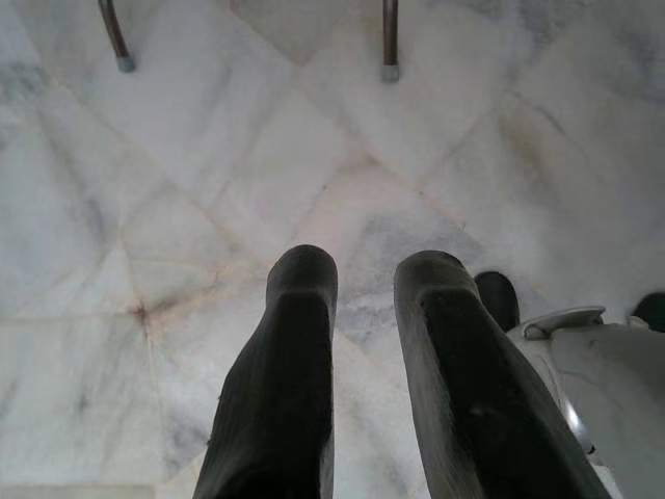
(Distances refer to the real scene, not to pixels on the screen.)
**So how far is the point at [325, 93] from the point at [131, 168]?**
Somewhere around 356 mm.

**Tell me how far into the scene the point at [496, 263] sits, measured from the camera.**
Roughly 610 mm from the viewpoint.

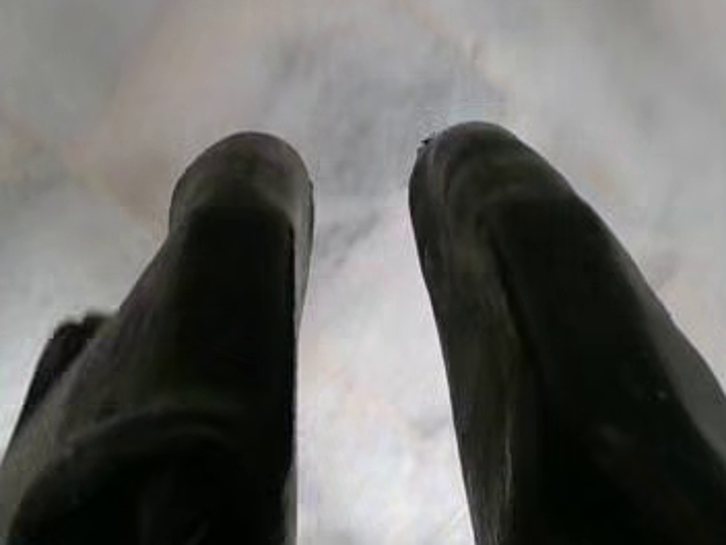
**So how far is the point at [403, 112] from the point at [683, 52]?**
Somewhere around 223 mm.

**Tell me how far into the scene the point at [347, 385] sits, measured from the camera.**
Roughly 657 mm from the viewpoint.

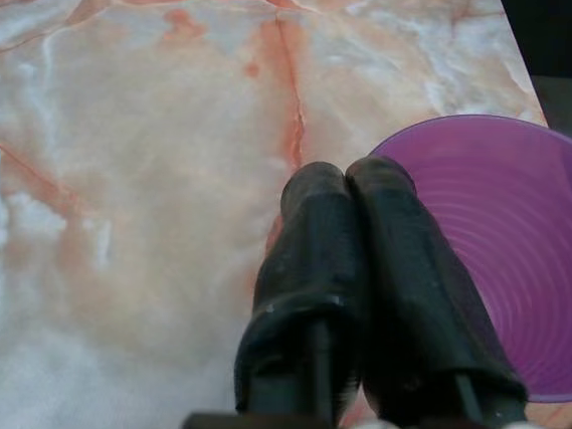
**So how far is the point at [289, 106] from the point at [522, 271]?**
Somewhere around 150 mm.

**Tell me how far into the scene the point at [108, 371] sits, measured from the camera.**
Roughly 147 mm from the viewpoint.

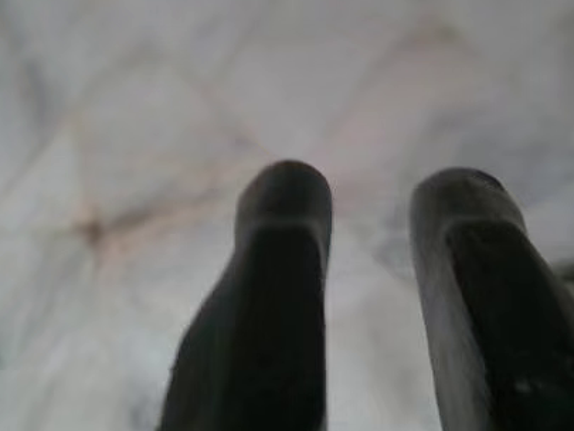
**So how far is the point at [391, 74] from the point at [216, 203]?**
Somewhere around 242 mm.

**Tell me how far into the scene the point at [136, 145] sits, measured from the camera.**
Roughly 675 mm from the viewpoint.

